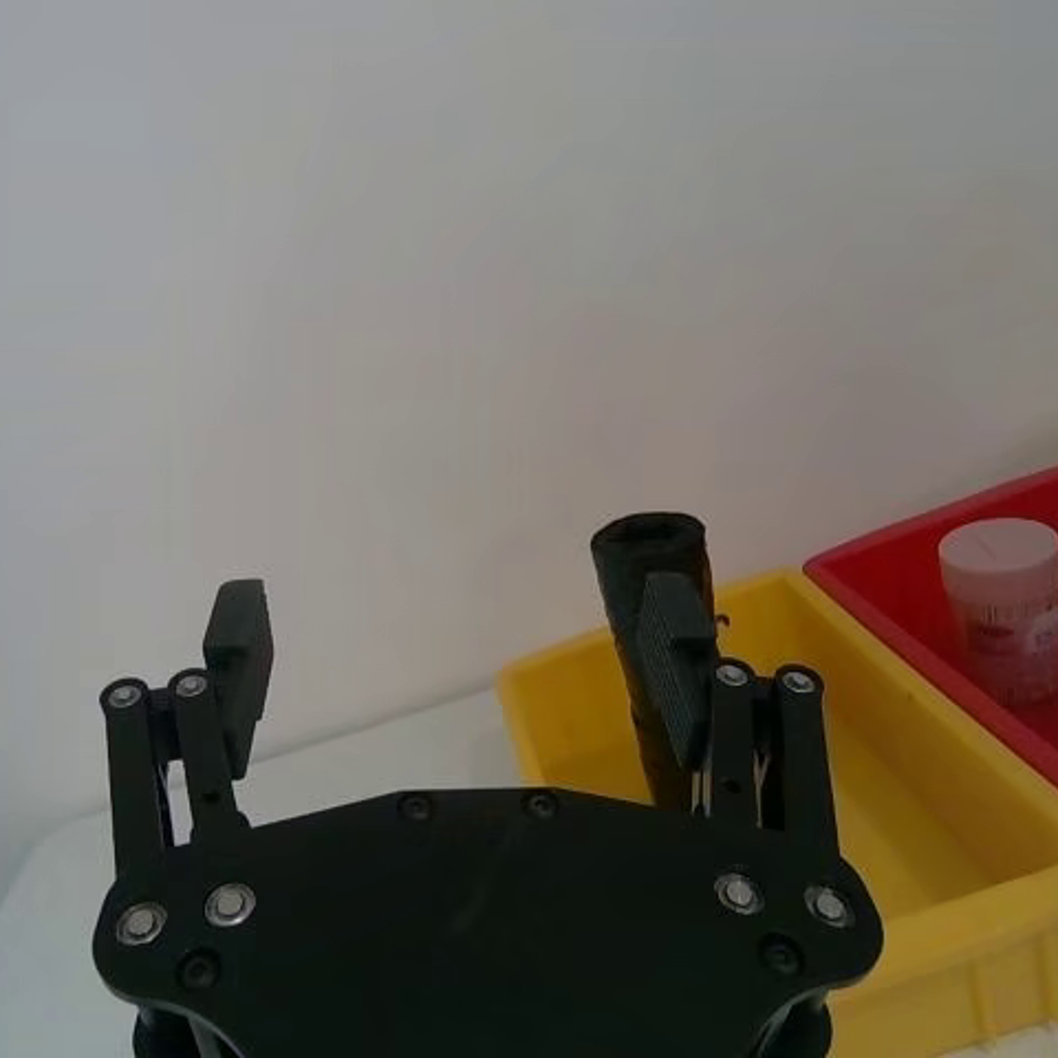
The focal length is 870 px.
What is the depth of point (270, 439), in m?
0.50
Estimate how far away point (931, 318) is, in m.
0.54
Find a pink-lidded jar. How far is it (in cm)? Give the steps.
Position in the image: (1001, 563)
Opposite edges: (996, 518), (1019, 704)
Size in pixels = √((1019 − 996)² + (704 − 518)²) = 187 px
True size ≈ 9.4 cm
Distance from the camera = focal length × true size ÷ size in pixels = 870 × 9.4 ÷ 187 = 43.7 cm
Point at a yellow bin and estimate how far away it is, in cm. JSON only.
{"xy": [1008, 959], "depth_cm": 27.3}
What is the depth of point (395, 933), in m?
0.10
